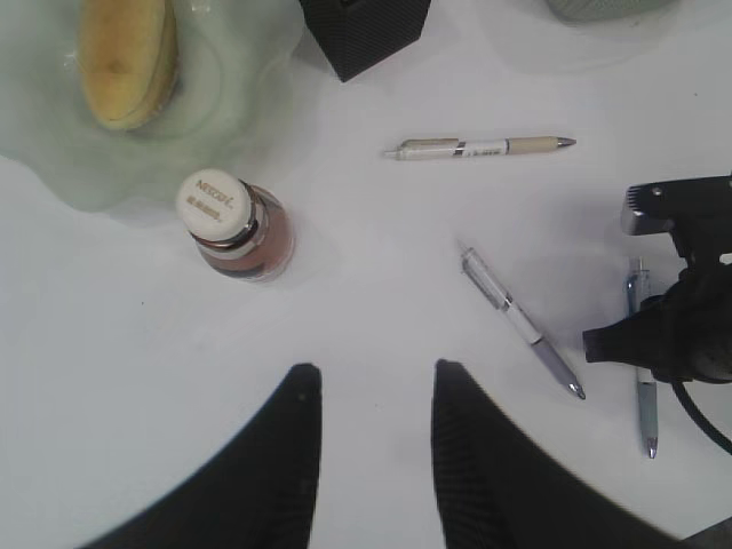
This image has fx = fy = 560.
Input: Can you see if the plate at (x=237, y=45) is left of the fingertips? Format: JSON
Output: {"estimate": true}
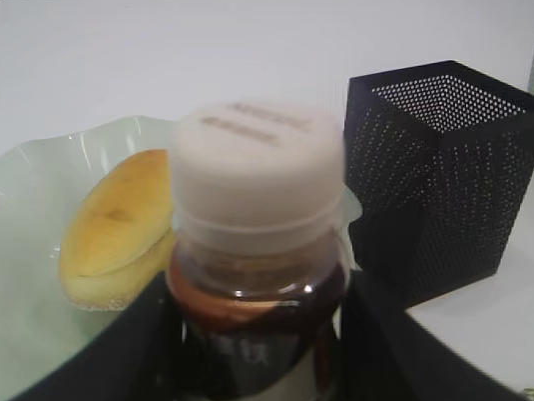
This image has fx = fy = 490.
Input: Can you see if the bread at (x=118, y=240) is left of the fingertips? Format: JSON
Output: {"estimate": true}
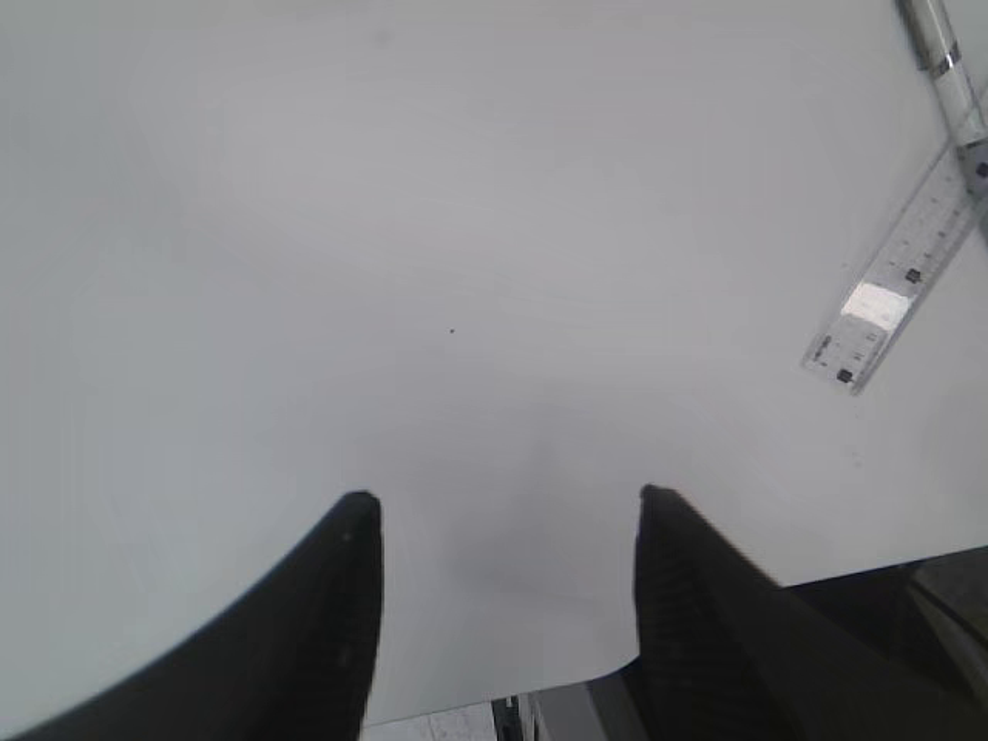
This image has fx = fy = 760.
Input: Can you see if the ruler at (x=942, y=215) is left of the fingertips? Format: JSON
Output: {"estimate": false}
